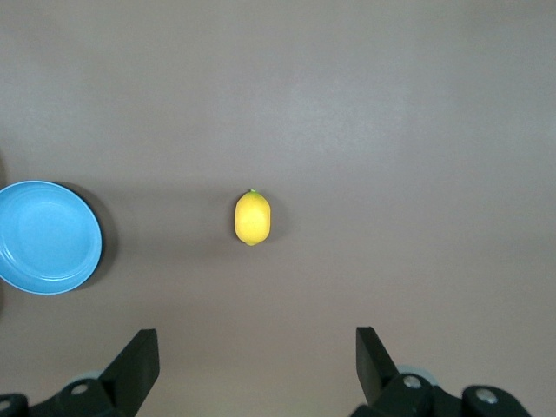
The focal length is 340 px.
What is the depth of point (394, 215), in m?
0.60
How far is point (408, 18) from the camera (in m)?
0.54
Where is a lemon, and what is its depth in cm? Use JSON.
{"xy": [252, 208], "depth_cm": 53.1}
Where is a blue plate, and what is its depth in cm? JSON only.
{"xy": [50, 239], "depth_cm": 58.4}
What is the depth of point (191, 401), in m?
0.65
